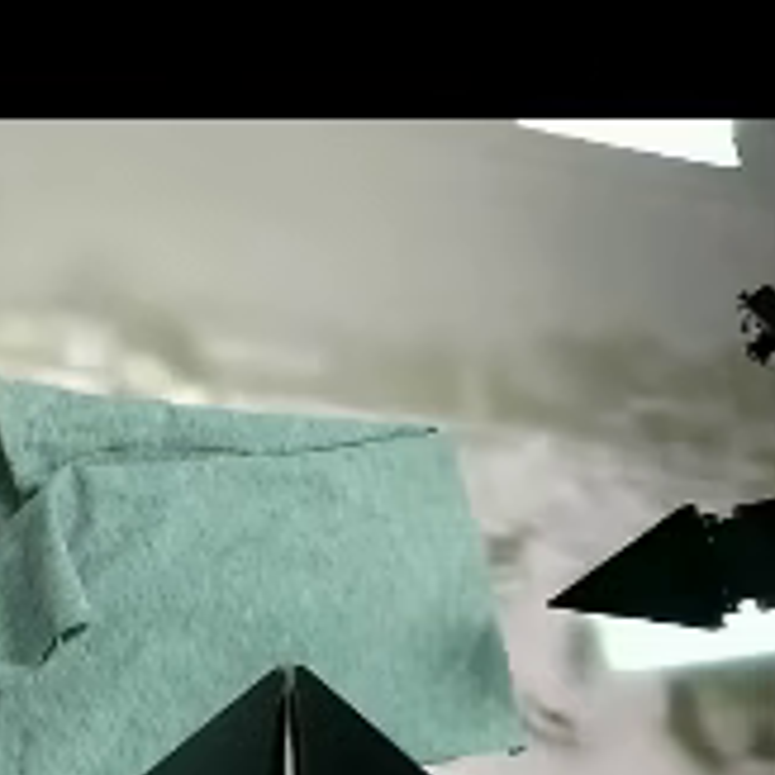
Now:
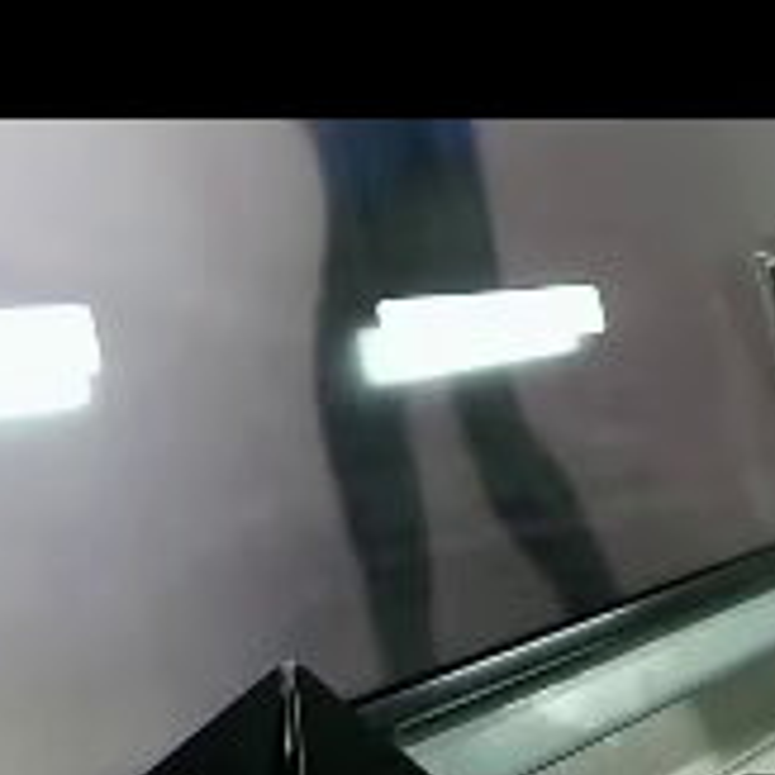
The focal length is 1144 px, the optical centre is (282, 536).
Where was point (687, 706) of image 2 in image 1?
out of view
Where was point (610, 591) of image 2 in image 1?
out of view
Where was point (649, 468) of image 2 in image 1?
out of view
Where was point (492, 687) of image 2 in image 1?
out of view
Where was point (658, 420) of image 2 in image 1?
out of view
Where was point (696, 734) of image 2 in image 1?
out of view
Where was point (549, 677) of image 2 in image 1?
out of view
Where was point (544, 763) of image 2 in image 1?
out of view
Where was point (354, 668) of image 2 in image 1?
out of view
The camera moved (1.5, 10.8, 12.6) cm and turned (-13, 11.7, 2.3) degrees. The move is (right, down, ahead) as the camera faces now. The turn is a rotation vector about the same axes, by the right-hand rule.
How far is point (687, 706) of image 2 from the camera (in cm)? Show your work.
Match in image 1: out of view, so can't triangulate
Depth ≈ 72.5 cm
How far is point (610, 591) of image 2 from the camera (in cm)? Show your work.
Match in image 1: out of view, so can't triangulate
Depth ≈ 69.6 cm
